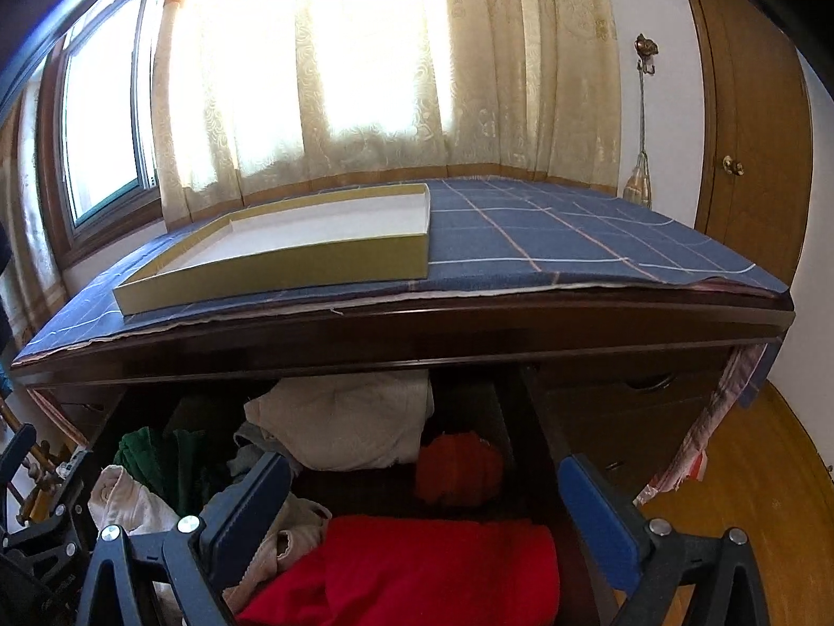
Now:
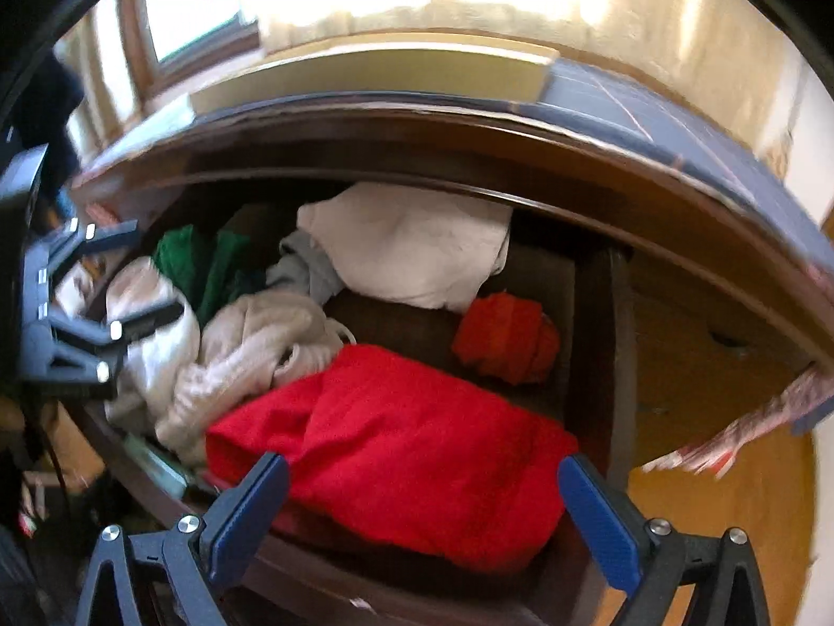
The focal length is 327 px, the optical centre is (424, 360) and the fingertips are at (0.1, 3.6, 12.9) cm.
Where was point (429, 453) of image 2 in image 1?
[435, 582]
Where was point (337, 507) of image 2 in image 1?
out of view
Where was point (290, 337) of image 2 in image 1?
[278, 525]
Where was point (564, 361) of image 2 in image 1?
[511, 470]
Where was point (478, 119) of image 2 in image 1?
[383, 307]
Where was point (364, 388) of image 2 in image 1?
[360, 550]
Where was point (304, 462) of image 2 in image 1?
[338, 623]
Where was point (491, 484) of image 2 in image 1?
[492, 588]
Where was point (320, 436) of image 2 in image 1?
[343, 599]
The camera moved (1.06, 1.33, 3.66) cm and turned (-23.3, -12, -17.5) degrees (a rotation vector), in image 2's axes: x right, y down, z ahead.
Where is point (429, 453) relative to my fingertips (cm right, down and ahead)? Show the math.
Same point in image 1: (435, 582)
Lens distortion: too large to triangulate
Depth ≈ 14.0 cm
Right of the camera = (x − centre x) × depth ÷ focal length = (429 − 424) × 14.0 ÷ 327 = 0.2 cm
Down from the camera = (y − centre y) × depth ÷ focal length = (453 − 360) × 14.0 ÷ 327 = 4.0 cm
Offset = (right, down, depth) − fingertips = (0.2, 4.0, 14.0) − (0.1, 3.6, 12.9) = (0.1, 0.4, 1.1) cm
Between the fingers? maybe
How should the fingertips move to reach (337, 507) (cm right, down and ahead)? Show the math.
Same point in image 1: out of view, so can't triangulate
Depth ≈ 12.8 cm
Right of the camera ≈ -3.7 cm
Down from the camera ≈ 6.4 cm
Offset = (right, down, depth) − fingertips = (-3.7, 6.4, 12.8) − (0.1, 3.6, 12.9) = (-3.8, 2.8, -0.1) cm
Between the fingers? no
